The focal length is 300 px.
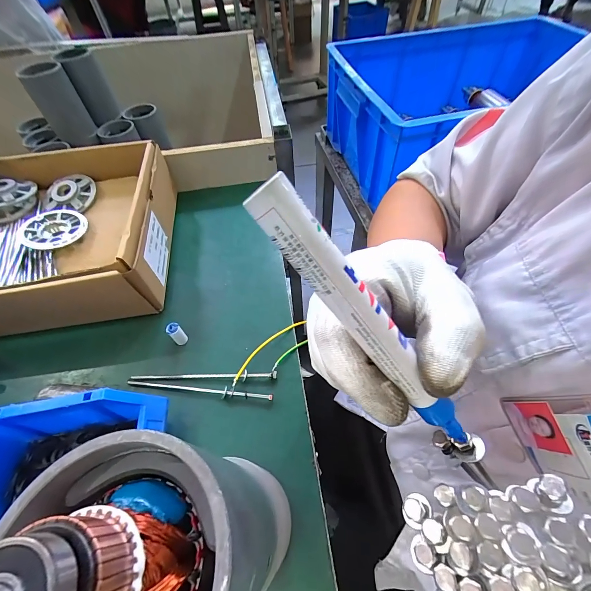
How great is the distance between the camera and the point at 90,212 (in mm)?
438

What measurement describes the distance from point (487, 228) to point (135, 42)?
0.961m

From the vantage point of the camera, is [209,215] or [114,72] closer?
[209,215]

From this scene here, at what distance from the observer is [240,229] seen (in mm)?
464

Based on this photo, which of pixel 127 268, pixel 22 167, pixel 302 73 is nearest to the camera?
pixel 127 268

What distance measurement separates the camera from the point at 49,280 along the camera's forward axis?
0.964ft

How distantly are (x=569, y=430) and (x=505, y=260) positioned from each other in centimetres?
10.2

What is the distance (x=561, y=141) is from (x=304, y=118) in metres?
2.285

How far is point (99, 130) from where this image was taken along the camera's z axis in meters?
0.666

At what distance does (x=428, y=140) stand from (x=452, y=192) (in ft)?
0.687

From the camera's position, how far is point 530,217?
0.209 m

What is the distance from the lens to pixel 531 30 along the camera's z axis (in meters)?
0.693

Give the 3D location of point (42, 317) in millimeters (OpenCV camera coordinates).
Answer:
(-297, 26, 348)

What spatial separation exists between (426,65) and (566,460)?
79.6 centimetres

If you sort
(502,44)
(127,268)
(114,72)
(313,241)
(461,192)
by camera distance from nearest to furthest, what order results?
(313,241) < (461,192) < (127,268) < (502,44) < (114,72)

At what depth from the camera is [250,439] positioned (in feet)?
0.930

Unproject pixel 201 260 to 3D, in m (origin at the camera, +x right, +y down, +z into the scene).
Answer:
(-0.137, -0.050, 0.431)

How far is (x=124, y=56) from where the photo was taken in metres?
0.800

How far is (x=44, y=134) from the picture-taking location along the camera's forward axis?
0.680 meters

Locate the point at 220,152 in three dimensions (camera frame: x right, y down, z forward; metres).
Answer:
(-0.120, -0.229, 0.473)

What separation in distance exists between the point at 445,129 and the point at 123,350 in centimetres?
51.0

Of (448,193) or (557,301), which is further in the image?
(448,193)

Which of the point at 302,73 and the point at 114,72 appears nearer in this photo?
the point at 114,72
